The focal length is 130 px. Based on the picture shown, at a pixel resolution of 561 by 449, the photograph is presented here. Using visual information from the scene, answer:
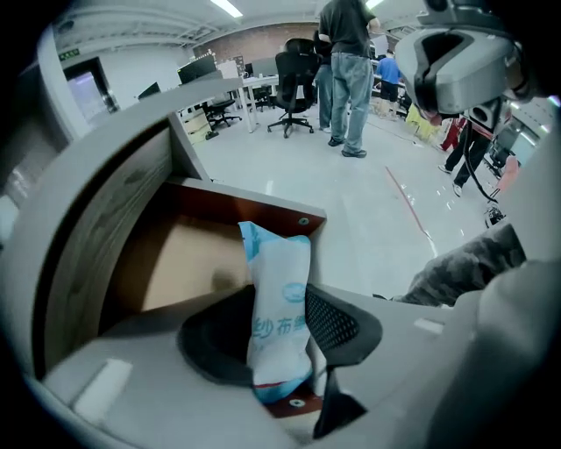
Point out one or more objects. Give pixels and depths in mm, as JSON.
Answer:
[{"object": "white-and-blue packet", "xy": [279, 289], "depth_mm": 95}, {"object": "drawer", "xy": [253, 208], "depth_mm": 140}]

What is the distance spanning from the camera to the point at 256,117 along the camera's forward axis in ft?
6.55

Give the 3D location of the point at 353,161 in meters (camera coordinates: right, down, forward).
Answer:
(0.732, -0.602, 1.175)

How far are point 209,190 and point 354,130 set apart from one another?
4.802 ft

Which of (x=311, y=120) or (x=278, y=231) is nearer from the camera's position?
(x=278, y=231)

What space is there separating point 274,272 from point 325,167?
1248mm

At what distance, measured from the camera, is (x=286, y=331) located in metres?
0.09

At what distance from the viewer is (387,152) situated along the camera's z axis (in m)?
1.27

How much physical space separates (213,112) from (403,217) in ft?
11.75

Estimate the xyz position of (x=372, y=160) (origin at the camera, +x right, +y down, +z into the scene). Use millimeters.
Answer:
(986, -660, 1181)

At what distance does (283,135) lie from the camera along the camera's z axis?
163.6 cm

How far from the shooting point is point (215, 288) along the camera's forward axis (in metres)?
0.11

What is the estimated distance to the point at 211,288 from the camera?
4.44 inches

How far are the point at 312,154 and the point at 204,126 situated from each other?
7.130 ft

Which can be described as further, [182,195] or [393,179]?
[393,179]

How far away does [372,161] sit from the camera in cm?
116.1

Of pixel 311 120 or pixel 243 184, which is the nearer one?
pixel 243 184

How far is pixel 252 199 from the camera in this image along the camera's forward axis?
0.13m
